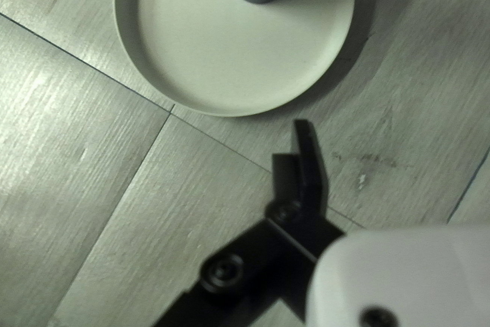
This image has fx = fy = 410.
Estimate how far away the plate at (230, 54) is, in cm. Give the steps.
True size ~ 24.2 cm
Edge pixels: (117, 24), (350, 24)
Size in pixels = 350 - 117 = 233 px
Depth = focal length * true size / size in pixels = 410 * 24.2 / 233 = 42.6 cm
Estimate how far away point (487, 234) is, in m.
0.082
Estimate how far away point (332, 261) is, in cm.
8.0
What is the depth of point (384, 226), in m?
0.412
